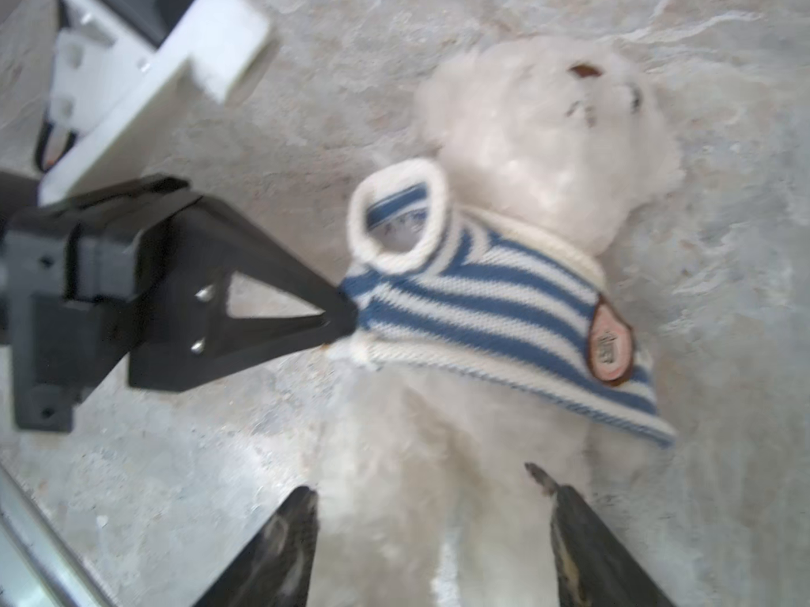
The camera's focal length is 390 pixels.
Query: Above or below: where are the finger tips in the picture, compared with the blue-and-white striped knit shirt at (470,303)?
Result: below
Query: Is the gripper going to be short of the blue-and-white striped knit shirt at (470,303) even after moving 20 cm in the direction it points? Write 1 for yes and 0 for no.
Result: 0
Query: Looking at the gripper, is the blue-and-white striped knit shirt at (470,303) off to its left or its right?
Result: right
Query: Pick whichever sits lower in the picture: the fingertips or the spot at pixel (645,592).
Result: the spot at pixel (645,592)
